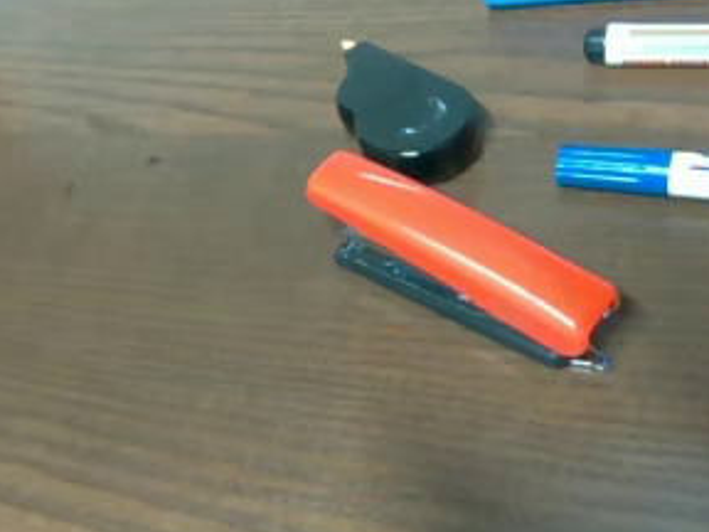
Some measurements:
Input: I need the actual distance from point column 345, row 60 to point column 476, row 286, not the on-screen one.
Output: 5.9 in
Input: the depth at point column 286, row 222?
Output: 12.1 in
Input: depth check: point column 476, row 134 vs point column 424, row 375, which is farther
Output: Point column 476, row 134
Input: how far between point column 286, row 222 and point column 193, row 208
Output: 1.7 in
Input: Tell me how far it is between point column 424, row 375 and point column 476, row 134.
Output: 4.1 in
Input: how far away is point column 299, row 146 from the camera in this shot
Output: 13.2 in
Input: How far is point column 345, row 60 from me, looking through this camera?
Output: 13.5 in
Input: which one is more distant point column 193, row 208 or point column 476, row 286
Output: Point column 193, row 208
